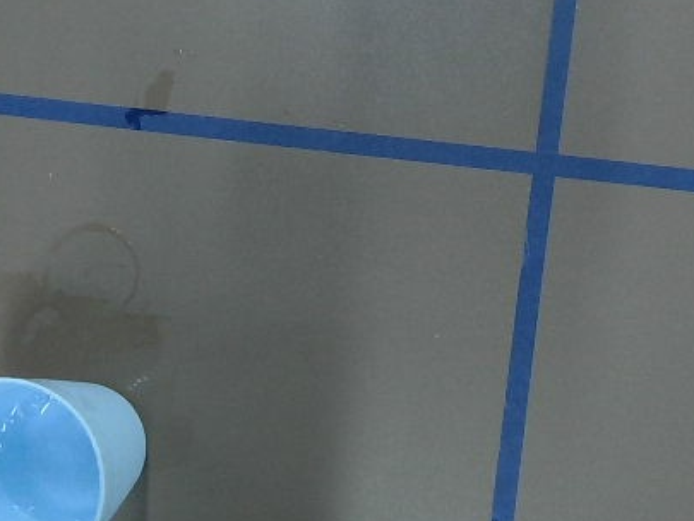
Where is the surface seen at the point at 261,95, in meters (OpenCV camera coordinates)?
(-0.039, -0.076, 0.362)

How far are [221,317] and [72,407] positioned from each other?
9.2cm

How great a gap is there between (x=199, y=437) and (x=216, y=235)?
0.304 feet

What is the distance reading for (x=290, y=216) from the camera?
359 millimetres

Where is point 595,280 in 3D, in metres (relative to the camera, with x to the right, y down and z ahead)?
(0.110, 0.009, 0.352)

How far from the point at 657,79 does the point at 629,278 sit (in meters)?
0.089

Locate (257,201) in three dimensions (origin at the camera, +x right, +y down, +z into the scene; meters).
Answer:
(-0.041, -0.027, 0.360)

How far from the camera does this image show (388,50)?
35.9 cm

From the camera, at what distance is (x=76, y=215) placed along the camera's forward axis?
1.195 feet

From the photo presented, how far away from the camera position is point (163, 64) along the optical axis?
1.194ft

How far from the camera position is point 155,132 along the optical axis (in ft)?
1.192

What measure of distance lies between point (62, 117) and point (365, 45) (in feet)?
0.473

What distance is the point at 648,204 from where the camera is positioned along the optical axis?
35.2 cm

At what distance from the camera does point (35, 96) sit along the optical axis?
1.203 feet

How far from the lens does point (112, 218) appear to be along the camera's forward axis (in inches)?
14.31

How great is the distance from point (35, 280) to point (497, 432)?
0.223 meters

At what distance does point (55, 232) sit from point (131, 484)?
4.73 inches

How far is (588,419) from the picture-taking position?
351mm
